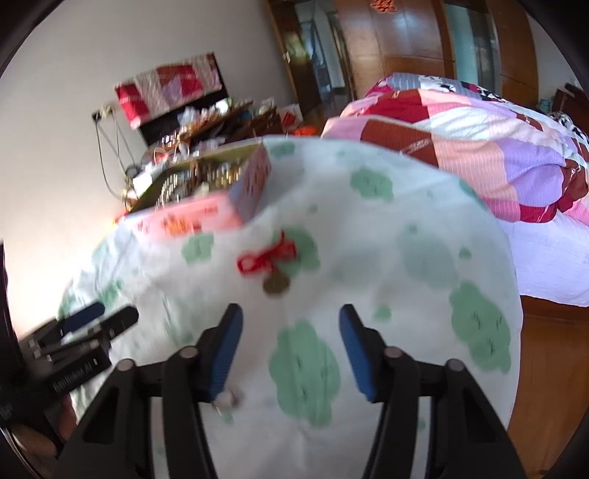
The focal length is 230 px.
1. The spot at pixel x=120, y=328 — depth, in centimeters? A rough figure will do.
13 centimeters
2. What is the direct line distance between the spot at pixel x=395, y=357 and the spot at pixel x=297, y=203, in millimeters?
201 millimeters
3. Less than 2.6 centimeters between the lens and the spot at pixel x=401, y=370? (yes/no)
no
